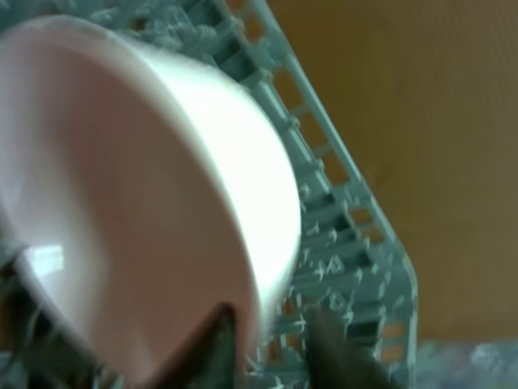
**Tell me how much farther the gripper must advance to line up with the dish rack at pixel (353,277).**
0.287 m

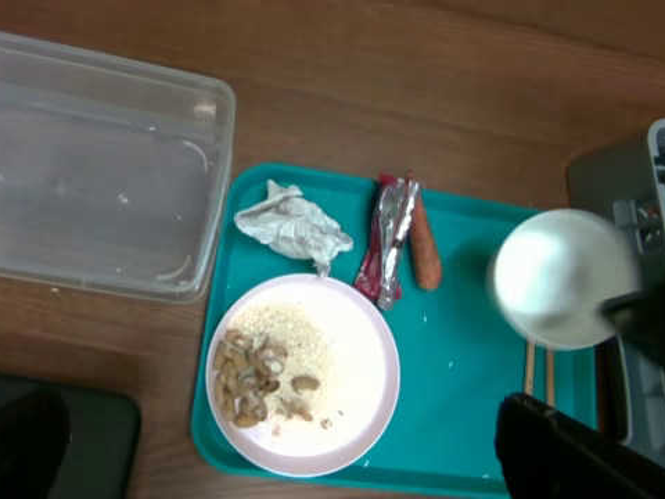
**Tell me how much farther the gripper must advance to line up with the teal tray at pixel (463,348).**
0.310 m

